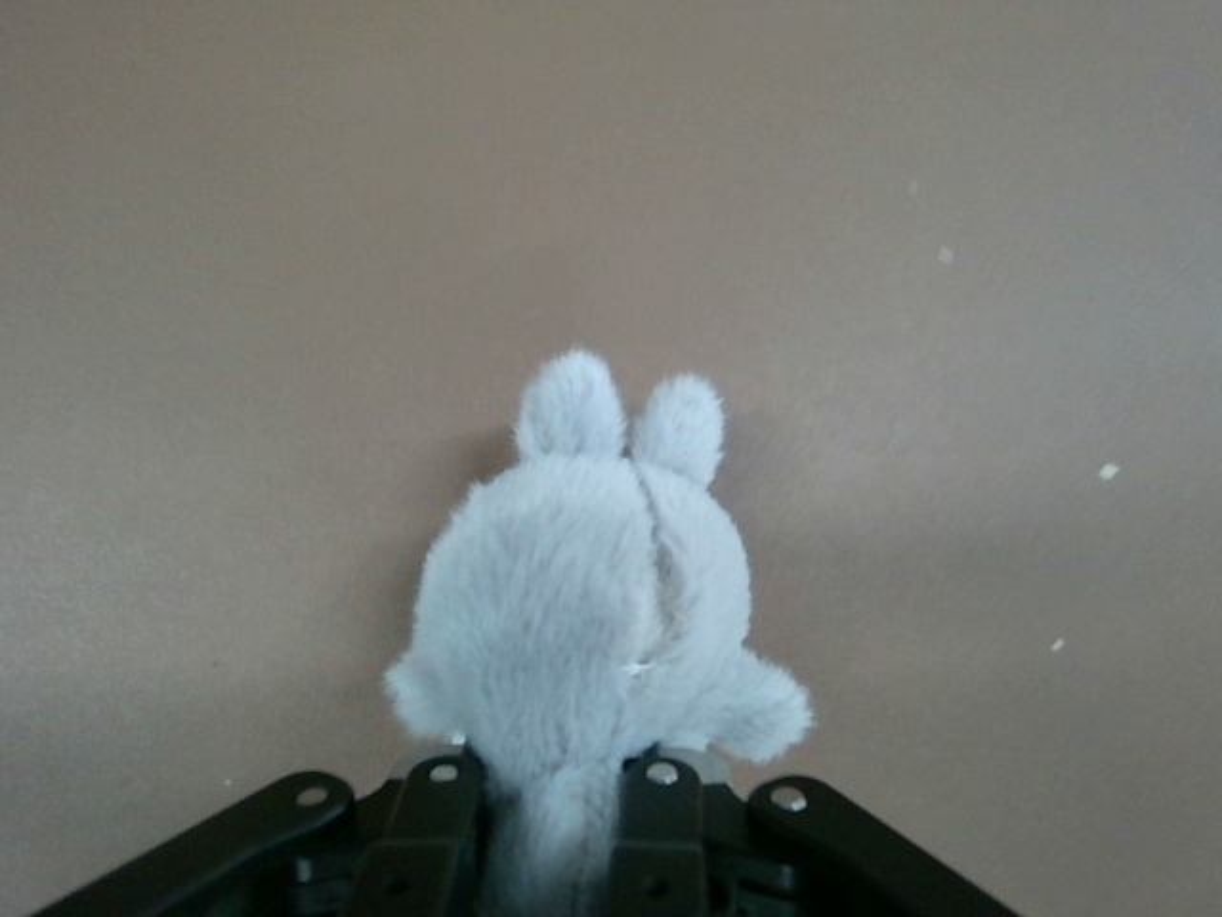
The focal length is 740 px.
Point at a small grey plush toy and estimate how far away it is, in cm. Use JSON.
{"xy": [583, 606], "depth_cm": 12.4}
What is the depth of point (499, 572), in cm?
12.8
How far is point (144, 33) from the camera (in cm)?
20.2
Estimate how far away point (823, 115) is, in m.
0.23
